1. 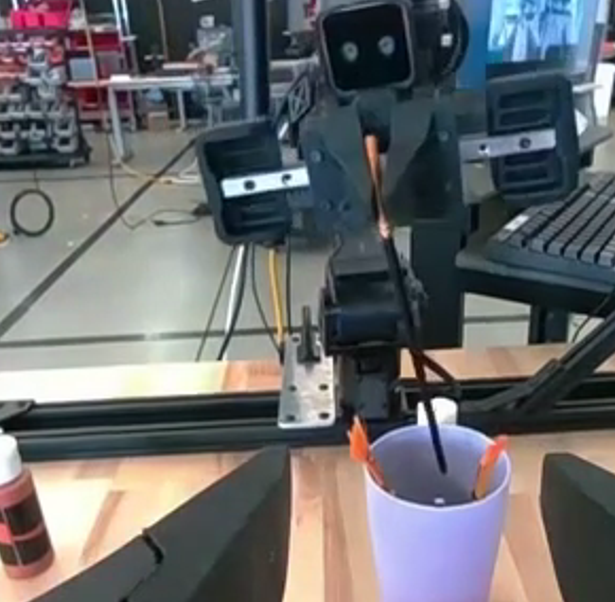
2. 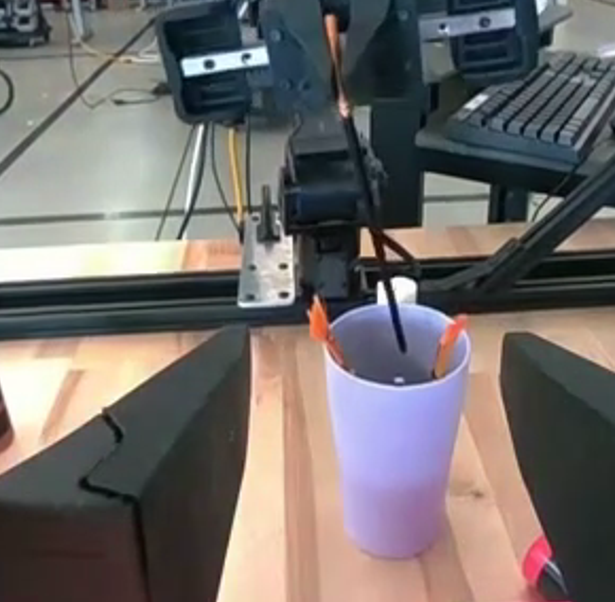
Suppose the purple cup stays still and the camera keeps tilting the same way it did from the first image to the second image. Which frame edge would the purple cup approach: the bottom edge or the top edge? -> the top edge
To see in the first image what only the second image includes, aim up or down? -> down
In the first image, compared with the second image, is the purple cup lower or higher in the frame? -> lower
